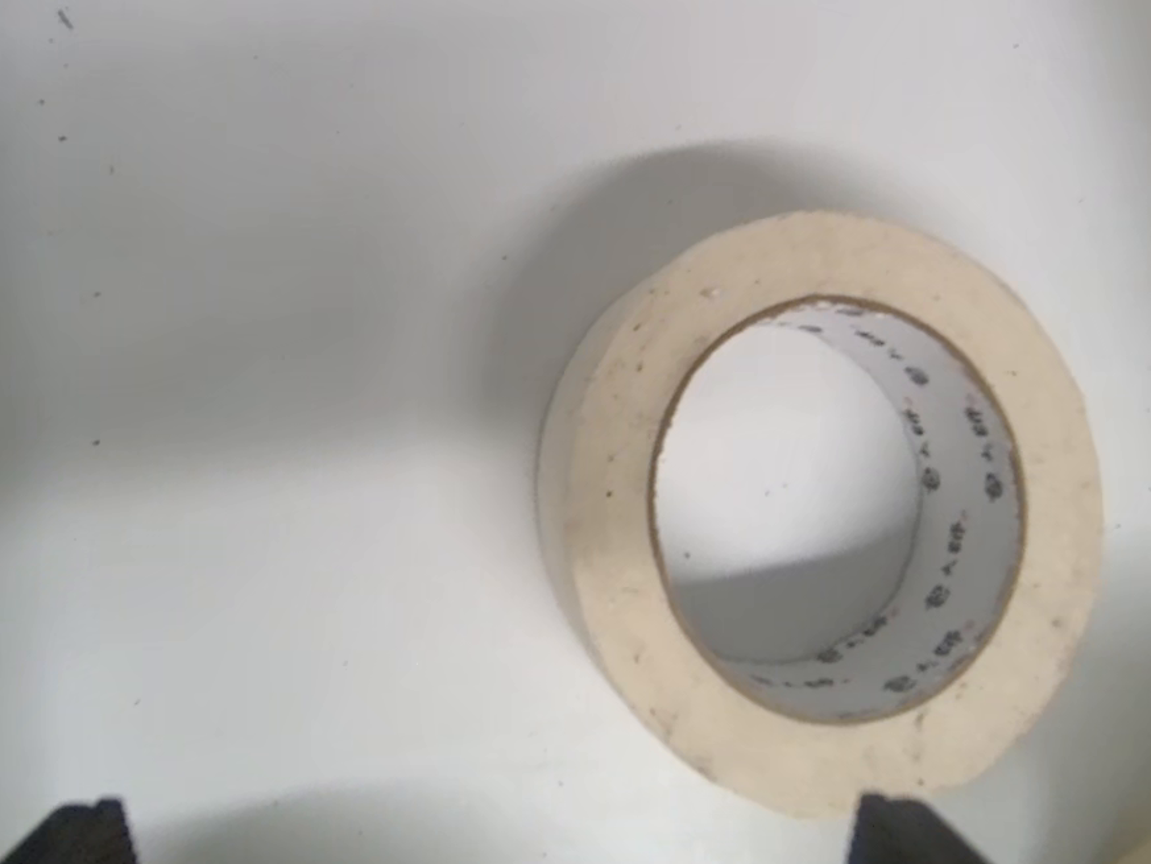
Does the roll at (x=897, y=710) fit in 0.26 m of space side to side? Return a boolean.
true
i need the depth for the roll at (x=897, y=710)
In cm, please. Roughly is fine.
17 cm or so.
